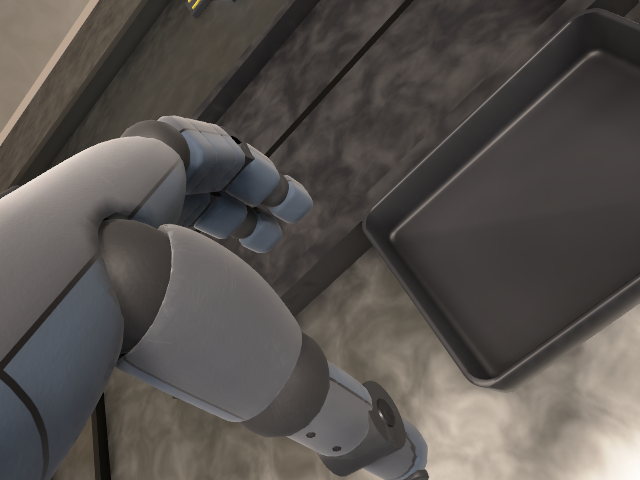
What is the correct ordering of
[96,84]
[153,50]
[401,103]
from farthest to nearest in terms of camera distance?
[96,84] → [153,50] → [401,103]

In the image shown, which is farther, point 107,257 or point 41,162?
point 41,162

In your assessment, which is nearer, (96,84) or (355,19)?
(355,19)

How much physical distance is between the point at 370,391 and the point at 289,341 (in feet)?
0.115

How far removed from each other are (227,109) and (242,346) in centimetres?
81.3

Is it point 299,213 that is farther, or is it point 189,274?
point 299,213

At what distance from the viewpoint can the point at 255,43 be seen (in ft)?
2.536

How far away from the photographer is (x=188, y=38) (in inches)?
45.30

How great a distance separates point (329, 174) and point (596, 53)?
0.325 meters

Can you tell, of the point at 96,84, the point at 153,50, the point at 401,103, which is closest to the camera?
the point at 401,103

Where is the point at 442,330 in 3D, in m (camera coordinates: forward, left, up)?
(0.387, -0.110, -0.081)

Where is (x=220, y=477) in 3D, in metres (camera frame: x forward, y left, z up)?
(0.553, 0.128, -0.305)

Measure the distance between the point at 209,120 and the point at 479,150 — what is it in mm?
539

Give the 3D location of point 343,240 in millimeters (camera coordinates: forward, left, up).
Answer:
(497, -27, -1)

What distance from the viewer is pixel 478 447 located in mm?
384

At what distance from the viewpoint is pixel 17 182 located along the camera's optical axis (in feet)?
5.019

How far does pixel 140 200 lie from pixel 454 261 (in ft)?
1.347

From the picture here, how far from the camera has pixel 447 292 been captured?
0.444m

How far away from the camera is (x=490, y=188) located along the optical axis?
454mm

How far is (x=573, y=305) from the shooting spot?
371 mm

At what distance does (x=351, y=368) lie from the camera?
49.0 cm

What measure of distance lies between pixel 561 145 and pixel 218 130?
0.395 metres

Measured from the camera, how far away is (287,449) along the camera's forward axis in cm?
50.6
